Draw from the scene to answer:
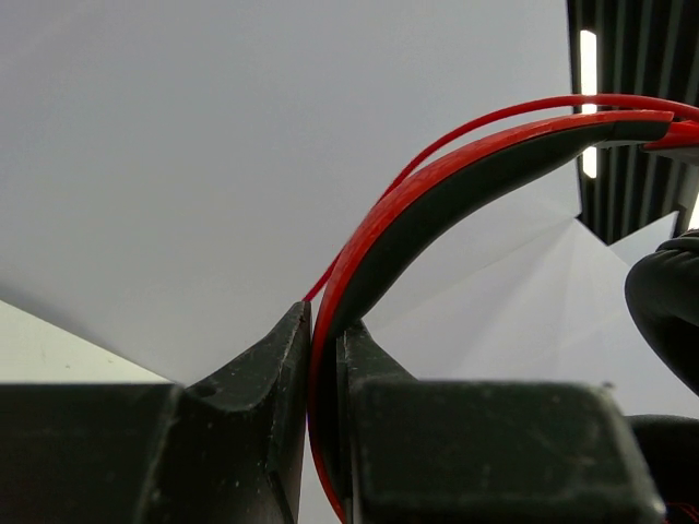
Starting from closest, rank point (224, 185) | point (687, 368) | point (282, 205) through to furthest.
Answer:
point (687, 368)
point (224, 185)
point (282, 205)

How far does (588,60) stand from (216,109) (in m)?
2.35

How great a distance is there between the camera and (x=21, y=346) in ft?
2.14

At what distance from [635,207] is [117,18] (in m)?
3.33

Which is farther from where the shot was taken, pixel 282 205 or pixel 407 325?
pixel 407 325

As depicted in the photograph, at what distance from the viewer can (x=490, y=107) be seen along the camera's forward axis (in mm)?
710

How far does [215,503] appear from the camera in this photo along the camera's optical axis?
4.6 centimetres

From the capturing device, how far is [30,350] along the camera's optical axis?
65.9 centimetres

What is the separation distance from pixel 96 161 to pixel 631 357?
37.26 inches

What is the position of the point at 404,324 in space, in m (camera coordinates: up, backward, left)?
(-0.139, -1.017, -0.150)

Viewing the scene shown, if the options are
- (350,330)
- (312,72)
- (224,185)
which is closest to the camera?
(350,330)

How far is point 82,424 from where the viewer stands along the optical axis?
37mm

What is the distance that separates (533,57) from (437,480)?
0.78 metres

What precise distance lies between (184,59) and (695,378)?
568mm

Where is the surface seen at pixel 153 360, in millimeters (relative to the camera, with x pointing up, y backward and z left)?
(-194, -876, 386)

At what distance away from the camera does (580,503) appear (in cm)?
3.3

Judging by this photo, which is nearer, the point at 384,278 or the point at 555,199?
the point at 384,278

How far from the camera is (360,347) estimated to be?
0.322 ft

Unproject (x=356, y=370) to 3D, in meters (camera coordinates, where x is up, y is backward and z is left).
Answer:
(-0.020, -0.083, -0.003)

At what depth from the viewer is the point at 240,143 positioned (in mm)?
617

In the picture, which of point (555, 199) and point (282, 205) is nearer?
point (282, 205)

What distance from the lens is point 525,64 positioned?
67.5 centimetres

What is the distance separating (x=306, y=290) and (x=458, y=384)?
84.4 centimetres
